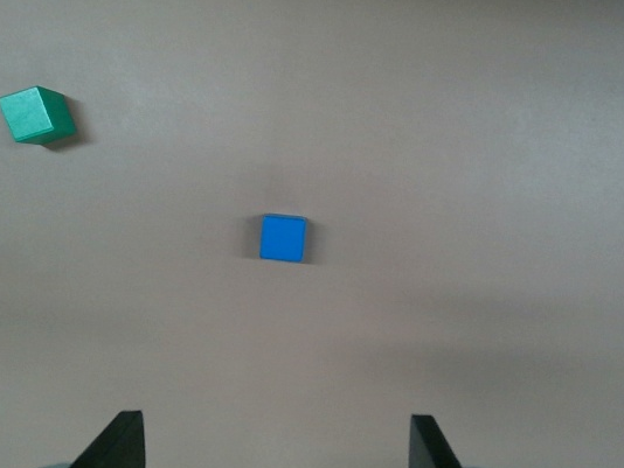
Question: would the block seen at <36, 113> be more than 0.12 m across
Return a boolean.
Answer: false

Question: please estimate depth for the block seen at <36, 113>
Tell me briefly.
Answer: The block seen at <36, 113> lies at roughly 19.3 in from the camera.

